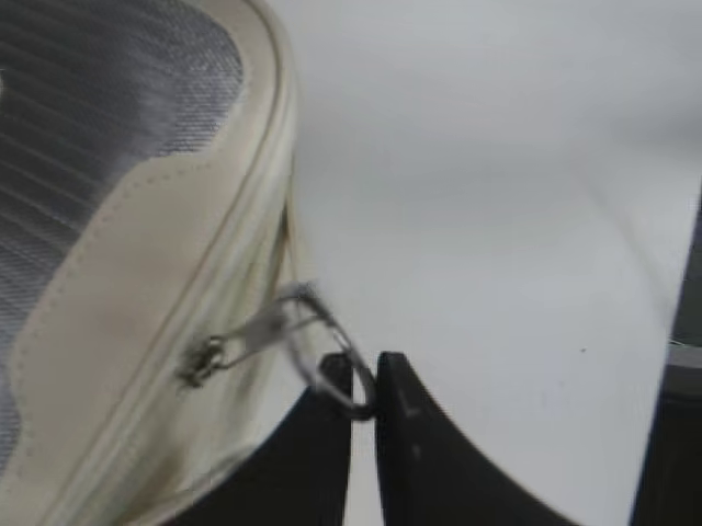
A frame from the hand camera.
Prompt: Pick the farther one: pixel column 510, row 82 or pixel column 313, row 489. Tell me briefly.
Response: Pixel column 510, row 82 sits farther back.

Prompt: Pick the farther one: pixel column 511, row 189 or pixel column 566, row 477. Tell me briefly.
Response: Pixel column 511, row 189 sits farther back.

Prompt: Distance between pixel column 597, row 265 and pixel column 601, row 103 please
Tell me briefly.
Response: About 88 millimetres, straight-line.

